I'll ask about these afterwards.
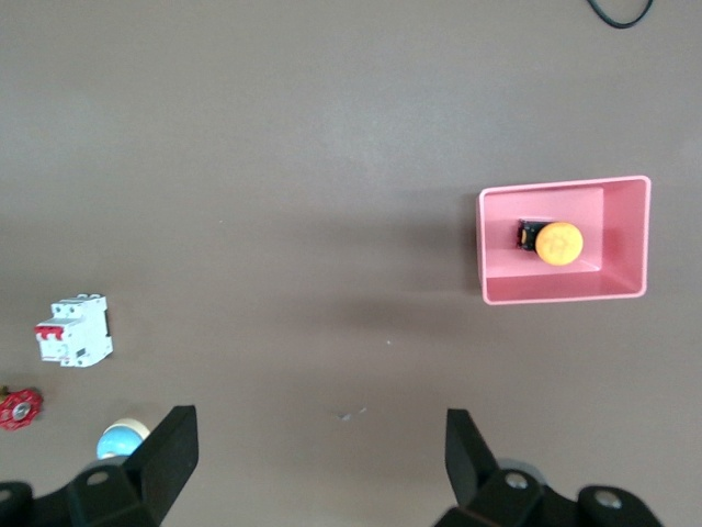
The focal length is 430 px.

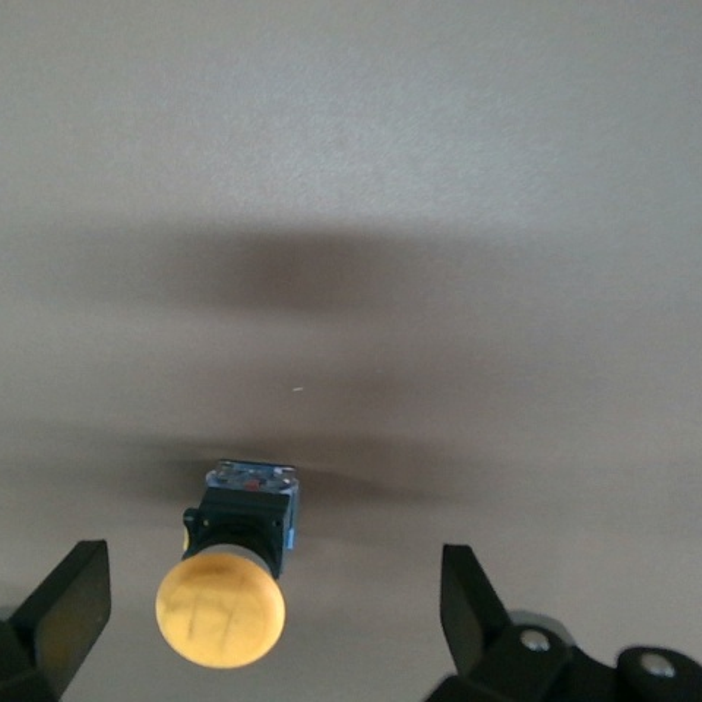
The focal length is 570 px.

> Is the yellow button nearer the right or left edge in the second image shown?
Left
